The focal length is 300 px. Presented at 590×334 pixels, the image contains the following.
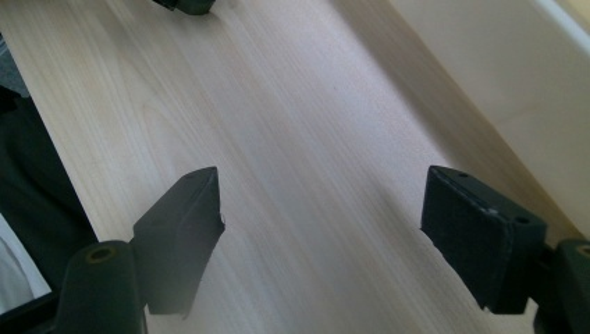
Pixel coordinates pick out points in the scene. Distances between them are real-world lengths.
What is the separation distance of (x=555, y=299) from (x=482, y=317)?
0.095 m

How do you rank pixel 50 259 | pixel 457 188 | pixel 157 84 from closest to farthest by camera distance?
pixel 457 188 → pixel 157 84 → pixel 50 259

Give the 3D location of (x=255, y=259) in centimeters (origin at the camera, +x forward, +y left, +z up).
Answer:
(16.4, 2.1, -5.0)

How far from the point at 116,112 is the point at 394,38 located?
0.171 metres

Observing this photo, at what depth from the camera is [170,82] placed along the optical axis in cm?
18.4

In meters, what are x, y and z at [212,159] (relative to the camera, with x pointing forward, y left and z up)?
(0.174, 0.047, 0.004)

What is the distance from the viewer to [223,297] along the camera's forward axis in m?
0.166

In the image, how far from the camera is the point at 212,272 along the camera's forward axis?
0.168 metres

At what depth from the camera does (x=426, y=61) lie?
152 millimetres

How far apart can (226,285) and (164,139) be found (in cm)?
9.3

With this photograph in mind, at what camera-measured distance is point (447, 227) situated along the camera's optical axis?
0.087 meters

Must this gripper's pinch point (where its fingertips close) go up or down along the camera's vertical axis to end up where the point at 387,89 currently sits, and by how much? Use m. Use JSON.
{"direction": "up", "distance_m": 0.046}

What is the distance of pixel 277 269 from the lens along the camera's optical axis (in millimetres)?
161

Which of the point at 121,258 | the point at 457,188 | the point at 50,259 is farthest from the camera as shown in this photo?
the point at 50,259

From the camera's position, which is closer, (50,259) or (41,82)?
(41,82)

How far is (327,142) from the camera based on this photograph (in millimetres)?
161

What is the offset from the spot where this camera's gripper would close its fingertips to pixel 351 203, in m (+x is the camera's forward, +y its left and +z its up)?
(0.043, -0.020, -0.013)

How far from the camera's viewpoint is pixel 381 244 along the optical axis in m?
0.150

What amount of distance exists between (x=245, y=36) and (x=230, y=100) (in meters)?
0.039

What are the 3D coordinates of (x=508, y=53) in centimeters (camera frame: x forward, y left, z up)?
(9.5, -6.8, 3.6)

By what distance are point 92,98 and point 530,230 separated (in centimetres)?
23.2

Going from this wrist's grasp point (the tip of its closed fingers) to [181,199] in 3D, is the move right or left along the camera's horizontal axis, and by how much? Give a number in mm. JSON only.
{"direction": "left", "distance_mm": 38}

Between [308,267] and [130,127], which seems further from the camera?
[130,127]

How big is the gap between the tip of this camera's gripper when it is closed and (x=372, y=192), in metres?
0.052

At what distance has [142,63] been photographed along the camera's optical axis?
0.622 ft

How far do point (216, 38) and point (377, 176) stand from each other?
0.123 metres

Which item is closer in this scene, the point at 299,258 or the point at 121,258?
the point at 121,258
